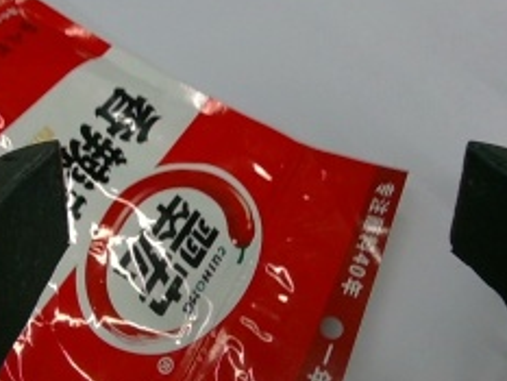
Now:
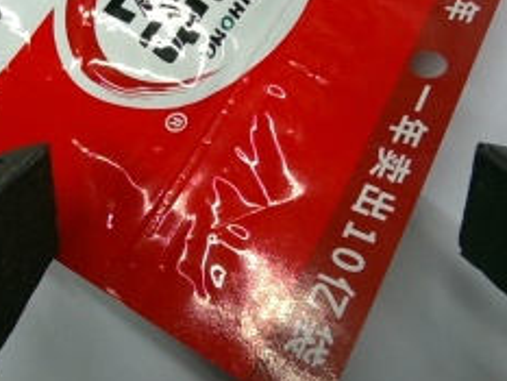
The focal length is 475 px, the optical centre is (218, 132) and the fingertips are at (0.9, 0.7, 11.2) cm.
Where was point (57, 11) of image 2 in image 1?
[79, 269]
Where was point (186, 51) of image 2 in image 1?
[172, 307]
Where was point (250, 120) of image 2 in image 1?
[216, 366]
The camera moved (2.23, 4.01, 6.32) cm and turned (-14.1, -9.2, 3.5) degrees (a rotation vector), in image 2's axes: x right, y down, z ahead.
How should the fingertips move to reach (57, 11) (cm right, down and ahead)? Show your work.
In image 1: (79, 269)
Lens distortion: small
Corrected for the turn = (79, 269) rotated by (14.1, 9.2, -3.5) degrees = (167, 151)
Shift in y = 151 - 11 = 140 px
Pixels from centre = 151 - 132 = 19 px
Depth = (focal length * move down - pixels from centre * move ahead) / shift = (475 * 4.01 - 19 * 6.32) / 140 = (1904.75 - 120.08) / 140 = 1784.67 / 140 = 12.7 cm
Right of the camera = (x - centre x) * depth / focal length = (57 - 218) * 12.7 / 475 = -4.3 cm
Down from the camera = (y - centre y) * depth / focal length = (11 - 132) * 12.7 / 475 = -3.2 cm
Offset = (right, down, depth) - fingertips = (-4.3, -3.2, 12.7) - (0.9, 0.7, 11.2) = (-5.2, -3.9, 1.5) cm
Between the fingers? no
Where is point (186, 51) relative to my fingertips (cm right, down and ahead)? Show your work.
In image 1: (172, 307)
Lens distortion: small
Corrected for the turn = (172, 307) rotated by (14.1, 9.2, -3.5) degrees = (256, 183)
Shift in y = 183 - 51 = 132 px
Pixels from centre = 183 - 132 = 51 px
Depth = (focal length * move down - pixels from centre * move ahead) / shift = (475 * 4.01 - 51 * 6.32) / 132 = (1904.75 - 322.32) / 132 = 1582.43 / 132 = 12.0 cm
Right of the camera = (x - centre x) * depth / focal length = (186 - 218) * 12.0 / 475 = -0.8 cm
Down from the camera = (y - centre y) * depth / focal length = (51 - 132) * 12.0 / 475 = -2.0 cm
Offset = (right, down, depth) - fingertips = (-0.8, -2.0, 12.0) - (0.9, 0.7, 11.2) = (-1.7, -2.7, 0.8) cm
Between the fingers? no
